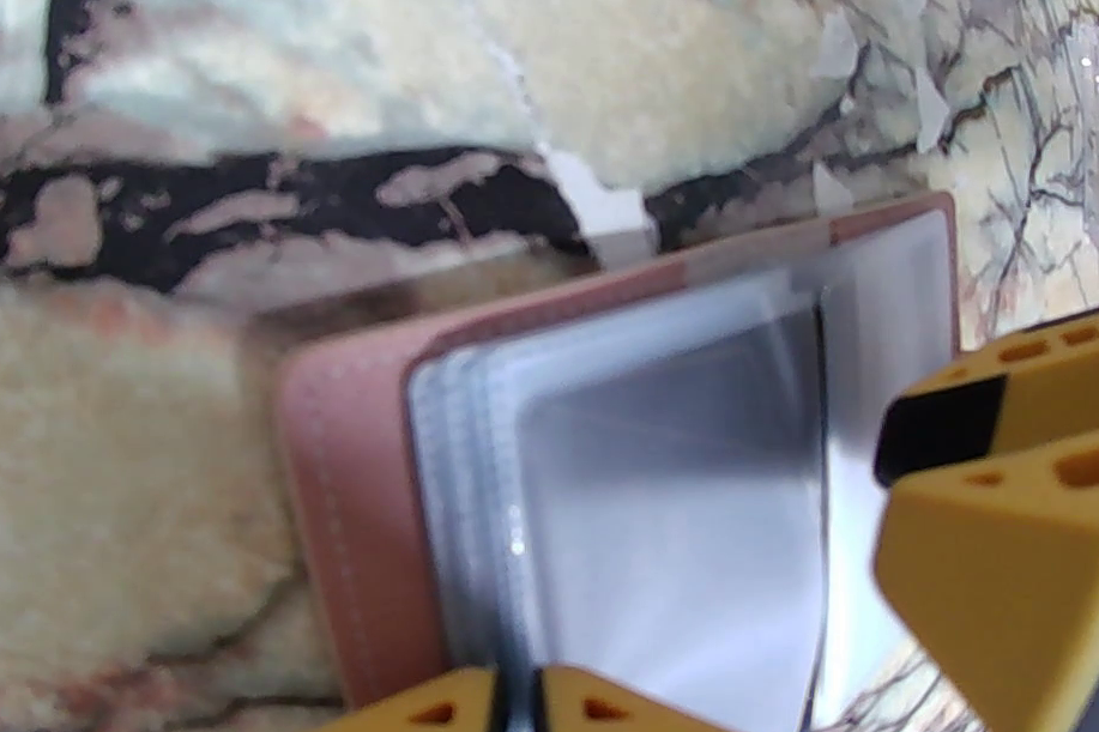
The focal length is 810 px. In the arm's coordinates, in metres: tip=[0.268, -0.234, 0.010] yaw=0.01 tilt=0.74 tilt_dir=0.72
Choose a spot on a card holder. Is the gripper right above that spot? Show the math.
Card holder: pixel (337, 479)
Spot straight below the gripper: (472, 666)
Gap right in the picture ≈ -0.016 m
Gap up in the picture ≈ 0.026 m
Picture right, in the arm's axes = (cos(yaw), sin(yaw)) = (cos(0.01), sin(0.01)) = (1.000, 0.010)
Picture up, in the arm's axes = (-sin(yaw), cos(yaw)) = (-0.010, 1.000)
Move = gap right × picture right + gap up × picture up = -0.016 × (1.000, 0.010) + 0.026 × (-0.010, 1.000) = (-0.016, 0.026) m
New position = tip + move = (0.268, -0.234) + (-0.016, 0.026) = (0.252, -0.208) m
Distance to move = √((-0.016)² + 0.026²) = 0.031 m
Lined up (within 0.02 m)? 0.031 ≥ 0.02, so no
